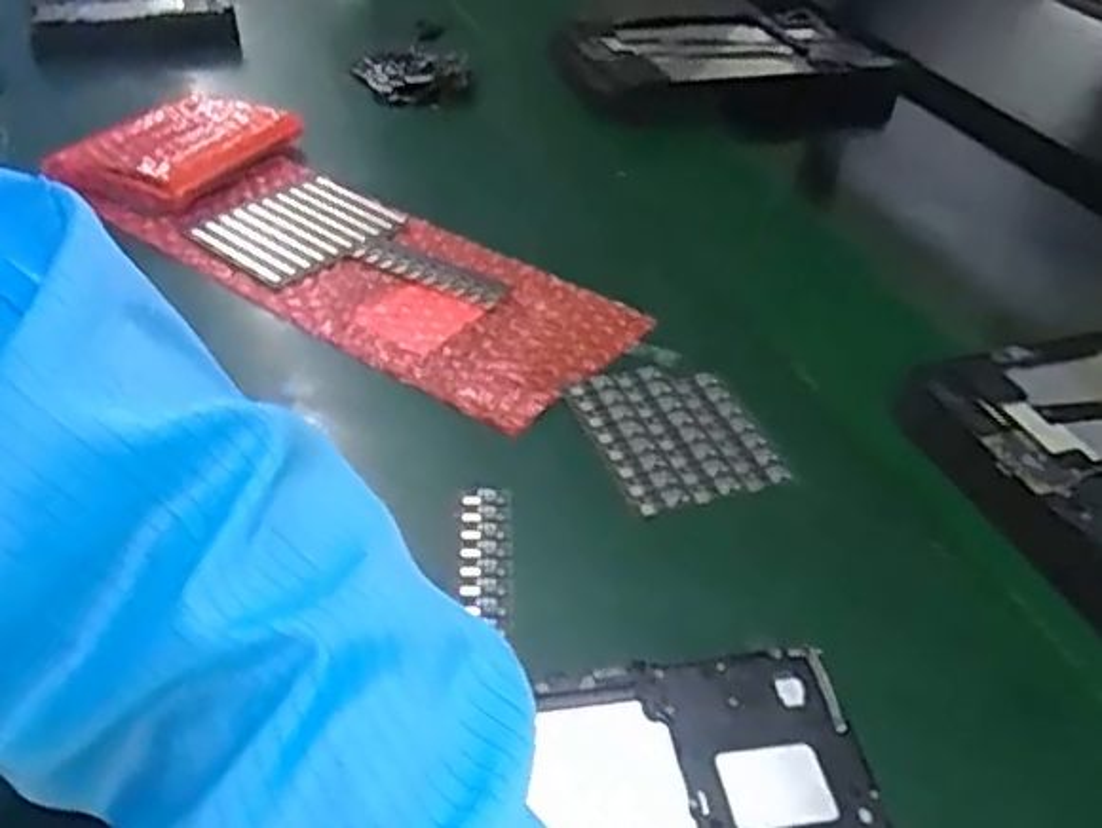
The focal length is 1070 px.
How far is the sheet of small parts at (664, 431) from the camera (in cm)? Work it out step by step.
Edge pixels: (564, 397), (792, 477)
Physical span ~ 11.1 cm
Apparent span = sqrt((792 - 564)**2 + (477 - 397)**2) = 242 px
Depth = focal length * physical span / apparent span = 1070 * 11.1 / 242 = 49.1 cm
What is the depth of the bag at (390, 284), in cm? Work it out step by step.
Edge pixels: (119, 126), (588, 377)
Physical span ~ 30.7 cm
Apparent span = sqrt((588 - 119)**2 + (377 - 126)**2) = 532 px
Depth = focal length * physical span / apparent span = 1070 * 30.7 / 532 = 61.7 cm
